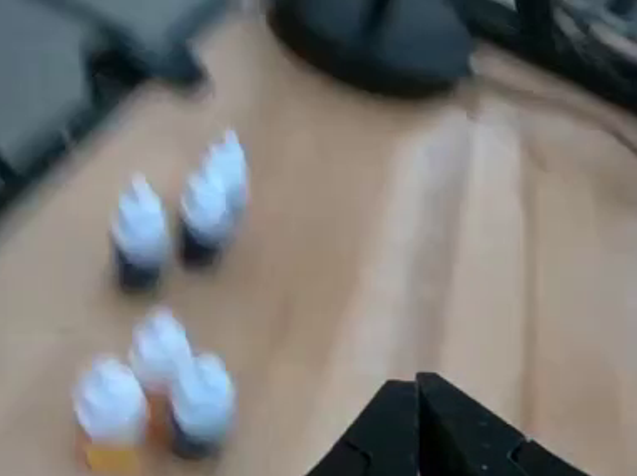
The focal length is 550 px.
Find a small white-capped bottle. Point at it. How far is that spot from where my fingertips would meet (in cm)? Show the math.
Where the fingertips would meet: at (415, 393), depth: about 10.9 cm
Small white-capped bottle: at (142, 229), depth: about 18.6 cm
Forward = object depth - fingertip depth = 18.6 - 10.9 = 7.7 cm
Right of the fingertips: about -8.6 cm
Down from the fingertips: about -4.3 cm
Straight-line distance = sqrt(forward^2 + right^2 + down^2) = sqrt(7.7^2 + (-8.6)^2 + (-4.3)^2) = 12.3 cm
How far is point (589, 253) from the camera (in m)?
0.33
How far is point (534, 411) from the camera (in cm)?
24.3
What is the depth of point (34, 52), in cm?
28.4
